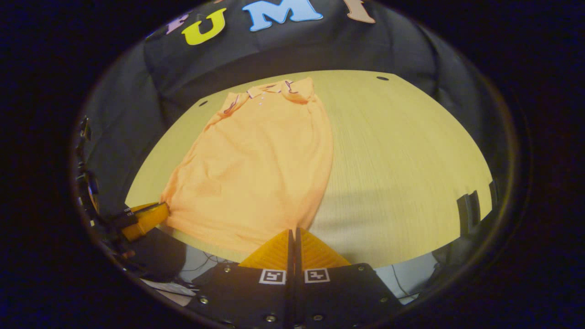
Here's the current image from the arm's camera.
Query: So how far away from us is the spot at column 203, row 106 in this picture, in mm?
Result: That's 534 millimetres.
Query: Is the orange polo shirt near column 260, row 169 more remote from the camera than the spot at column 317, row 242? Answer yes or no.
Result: yes
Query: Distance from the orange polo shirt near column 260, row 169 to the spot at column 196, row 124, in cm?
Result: It's about 37.6 centimetres.
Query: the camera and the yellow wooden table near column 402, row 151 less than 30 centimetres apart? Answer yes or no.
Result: yes
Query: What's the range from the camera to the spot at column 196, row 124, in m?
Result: It's roughly 0.399 metres from the lens.
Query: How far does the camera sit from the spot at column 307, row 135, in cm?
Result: I'd say 24.8 centimetres.
